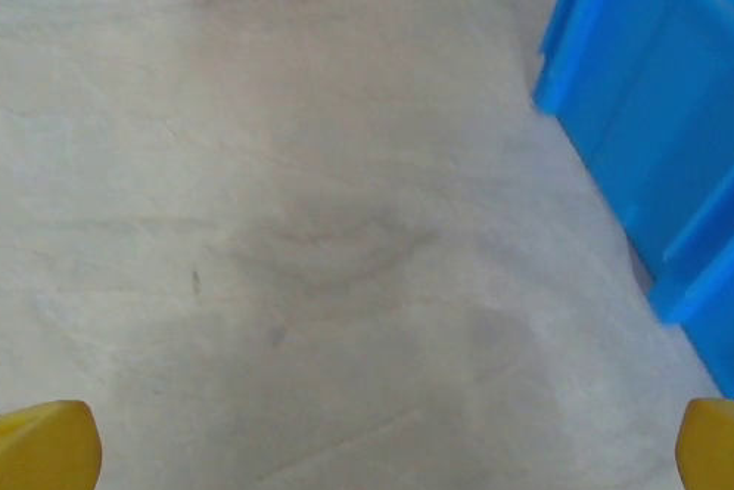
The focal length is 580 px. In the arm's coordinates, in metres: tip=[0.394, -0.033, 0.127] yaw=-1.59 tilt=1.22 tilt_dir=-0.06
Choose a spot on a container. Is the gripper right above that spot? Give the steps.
Container: pixel (700, 80)
Going straight down, the gripper lands: below the image
Error right in the image ≈ 0.120 m
Error up in the image ≈ 0.145 m
Image right, in the arm's axes = (cos(yaw), sin(yaw)) = (cos(-1.59), sin(-1.59)) = (-0.019, -1.000)
Image up, in the arm's axes = (-sin(yaw), cos(yaw)) = (1.000, -0.019)
Move = error right × image right + error up × image up = 0.120 × (-0.019, -1.000) + 0.145 × (1.000, -0.019) = (0.143, -0.123) m
Goal = tip + move = (0.394, -0.033) + (0.143, -0.123) = (0.537, -0.156) m
Distance to move = √(0.143² + (-0.123)²) = 0.189 m
Lined up (within 0.02 m)? 0.189 ≥ 0.02, so no
